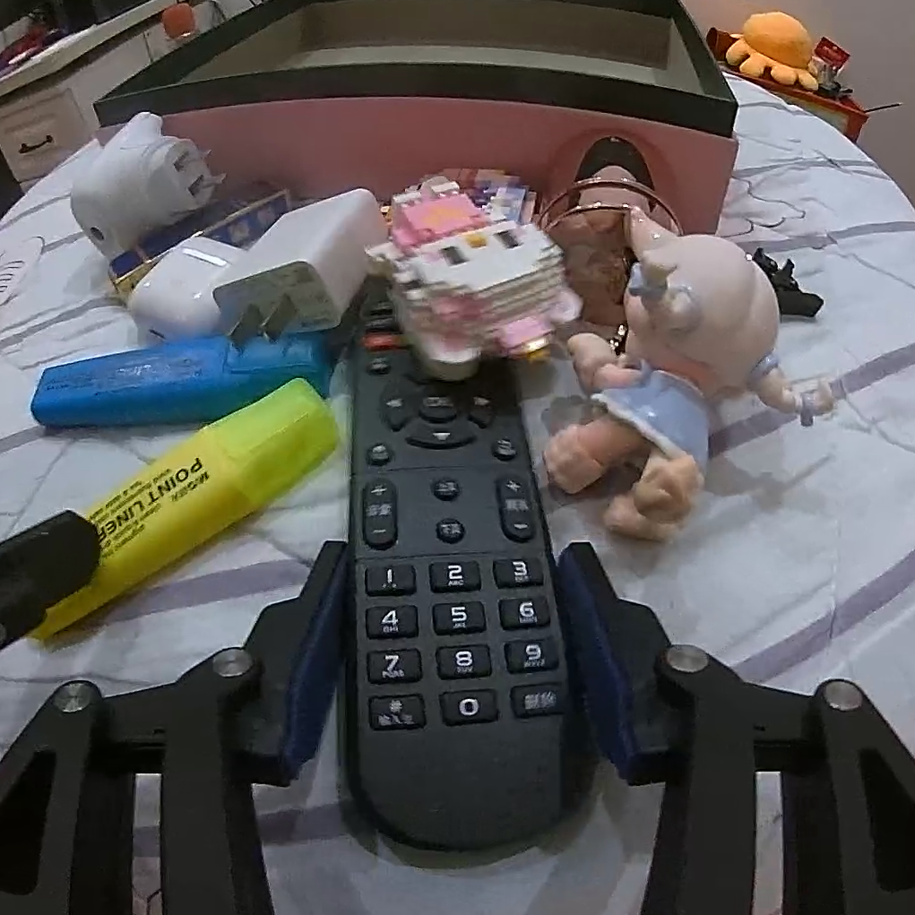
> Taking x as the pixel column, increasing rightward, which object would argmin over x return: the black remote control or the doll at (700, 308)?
the black remote control
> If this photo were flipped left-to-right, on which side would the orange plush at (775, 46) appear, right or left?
left
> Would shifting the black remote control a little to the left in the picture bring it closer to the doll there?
no
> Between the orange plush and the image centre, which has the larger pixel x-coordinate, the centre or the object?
the object
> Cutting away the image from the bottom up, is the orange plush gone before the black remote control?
no
